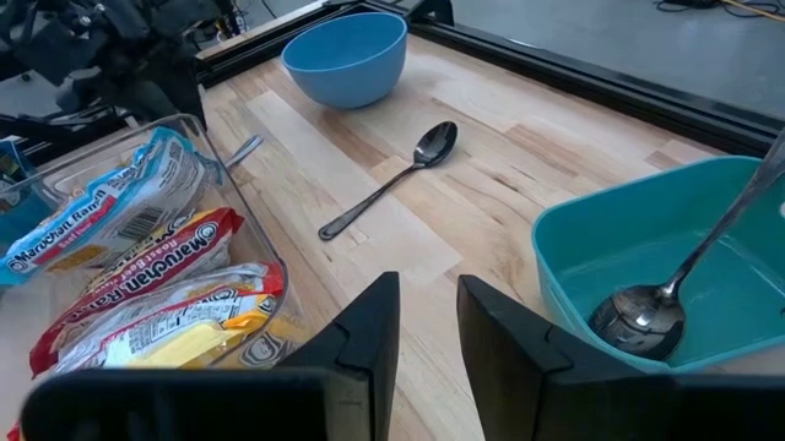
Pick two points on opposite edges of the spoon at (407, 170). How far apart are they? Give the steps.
Actual size ≈ 16.3 cm
Opposite edges: (330, 240), (456, 126)
Apparent size = sqrt((456 - 330)^2 + (240 - 126)^2) = 170 px
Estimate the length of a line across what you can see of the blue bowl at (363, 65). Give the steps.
Actual size ≈ 12.8 cm
Opposite edges: (292, 77), (405, 48)
Apparent size = sqrt((405 - 292)^2 + (77 - 48)^2) = 117 px
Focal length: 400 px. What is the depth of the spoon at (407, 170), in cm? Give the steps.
Depth = focal length * actual size / apparent size = 400 * 16.3 / 170 = 38.4 cm
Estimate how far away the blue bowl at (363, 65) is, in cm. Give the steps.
Depth = focal length * actual size / apparent size = 400 * 12.8 / 117 = 43.8 cm
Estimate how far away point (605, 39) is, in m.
2.23
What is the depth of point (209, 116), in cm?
55.5
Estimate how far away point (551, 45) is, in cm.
230.0
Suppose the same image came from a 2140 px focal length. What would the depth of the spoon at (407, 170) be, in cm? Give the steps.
Depth = focal length * actual size / apparent size = 2140 * 16.3 / 170 = 205.2 cm
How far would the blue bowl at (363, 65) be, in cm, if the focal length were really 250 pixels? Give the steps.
Depth = focal length * actual size / apparent size = 250 * 12.8 / 117 = 27.4 cm
